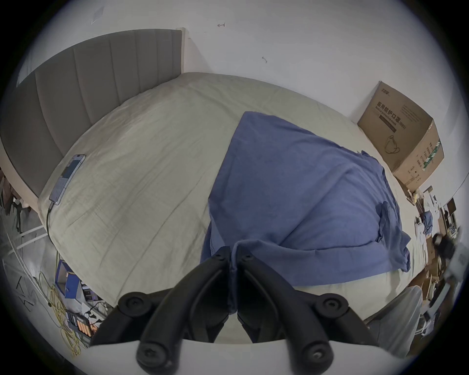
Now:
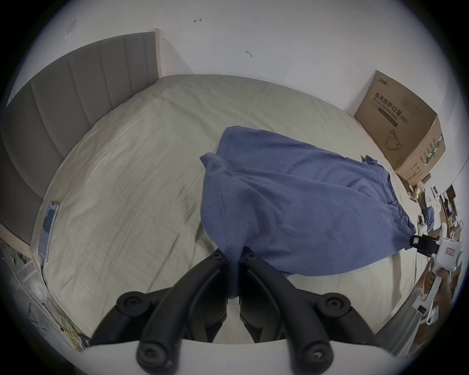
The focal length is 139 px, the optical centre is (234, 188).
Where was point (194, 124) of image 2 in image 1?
[218, 108]
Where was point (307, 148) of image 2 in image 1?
[307, 133]
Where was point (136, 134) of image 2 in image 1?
[170, 109]
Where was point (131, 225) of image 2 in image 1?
[166, 164]
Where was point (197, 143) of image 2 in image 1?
[222, 120]
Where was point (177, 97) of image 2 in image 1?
[202, 89]
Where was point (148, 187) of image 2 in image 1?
[183, 142]
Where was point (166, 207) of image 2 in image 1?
[198, 154]
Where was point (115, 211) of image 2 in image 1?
[151, 155]
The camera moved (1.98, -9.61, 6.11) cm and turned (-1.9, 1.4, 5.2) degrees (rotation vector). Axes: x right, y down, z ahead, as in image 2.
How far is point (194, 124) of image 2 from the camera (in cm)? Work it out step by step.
In image 1: (218, 108)
Lens distortion: too large to triangulate
Depth by eye: about 31.2 cm
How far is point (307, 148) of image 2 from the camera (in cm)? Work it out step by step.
In image 1: (307, 133)
Lens distortion: too large to triangulate
Depth by eye: about 30.3 cm
